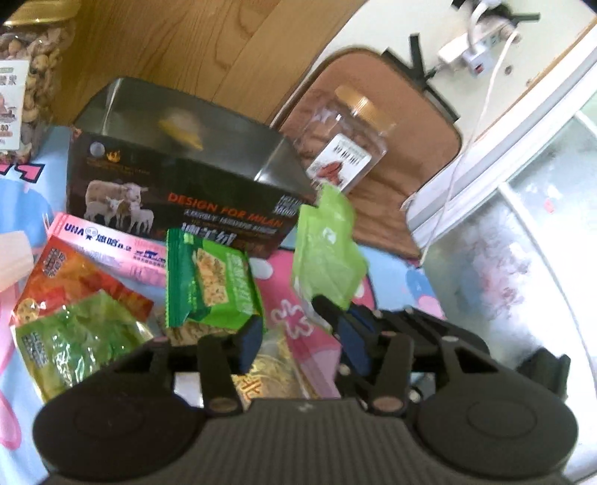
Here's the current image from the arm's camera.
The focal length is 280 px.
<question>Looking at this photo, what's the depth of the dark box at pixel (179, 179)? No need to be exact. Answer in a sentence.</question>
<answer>The estimated depth of the dark box at pixel (179, 179) from the camera is 17 cm.</answer>
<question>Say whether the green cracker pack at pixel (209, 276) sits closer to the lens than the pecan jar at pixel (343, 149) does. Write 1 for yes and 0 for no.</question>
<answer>1</answer>
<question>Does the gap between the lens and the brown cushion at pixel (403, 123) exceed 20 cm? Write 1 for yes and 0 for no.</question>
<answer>1</answer>
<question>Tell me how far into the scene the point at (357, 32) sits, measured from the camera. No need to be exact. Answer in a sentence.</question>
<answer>In this image, the depth of the point at (357, 32) is roughly 27 cm.</answer>
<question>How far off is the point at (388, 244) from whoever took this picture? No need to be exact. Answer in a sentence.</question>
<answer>The z-distance from the camera to the point at (388, 244) is 46 cm.</answer>
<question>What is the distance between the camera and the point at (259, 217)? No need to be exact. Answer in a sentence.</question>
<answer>Seen from the camera, the point at (259, 217) lies at a depth of 23 cm.</answer>
